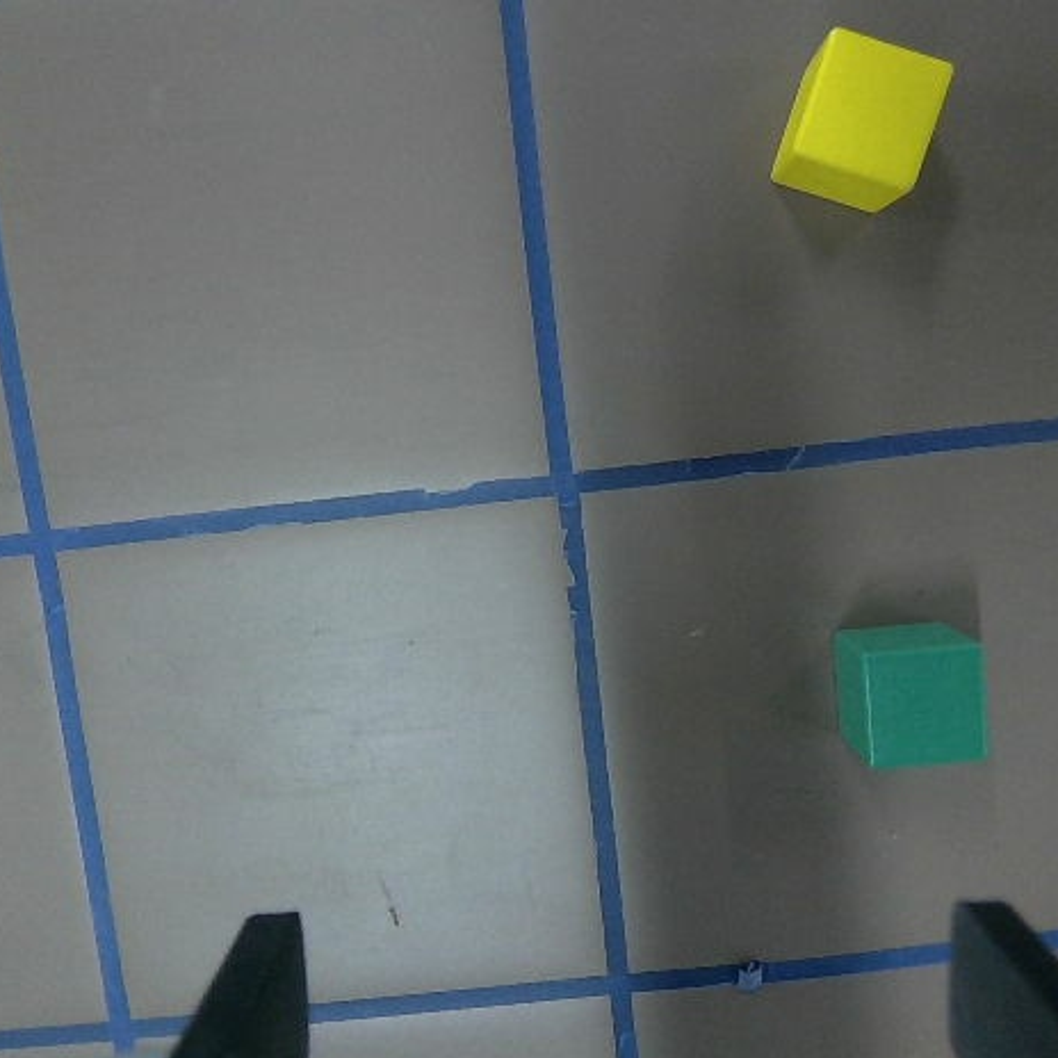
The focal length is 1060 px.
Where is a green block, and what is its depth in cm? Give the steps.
Location: (913, 696)
Opposite edges: (837, 699), (985, 691)
Size in pixels = sqrt((985 - 837)**2 + (699 - 691)**2) = 148 px
Actual size ~ 6.1 cm
Depth = focal length * actual size / size in pixels = 1060 * 6.1 / 148 = 43.7 cm
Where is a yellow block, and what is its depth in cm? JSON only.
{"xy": [863, 119], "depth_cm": 40.2}
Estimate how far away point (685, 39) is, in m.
0.445
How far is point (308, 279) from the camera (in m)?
0.460
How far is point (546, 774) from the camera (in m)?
0.486
